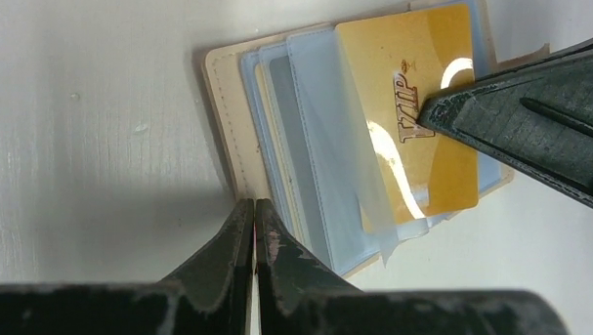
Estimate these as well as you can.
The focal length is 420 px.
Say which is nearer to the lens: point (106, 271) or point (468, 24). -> point (106, 271)
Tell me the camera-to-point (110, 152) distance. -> 0.126 m
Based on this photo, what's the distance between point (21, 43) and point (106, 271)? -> 0.072 m
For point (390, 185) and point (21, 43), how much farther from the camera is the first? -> 0.069 m
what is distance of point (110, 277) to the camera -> 0.129 m
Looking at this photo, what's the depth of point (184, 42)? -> 0.135 m
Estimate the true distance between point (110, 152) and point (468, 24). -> 0.141 m
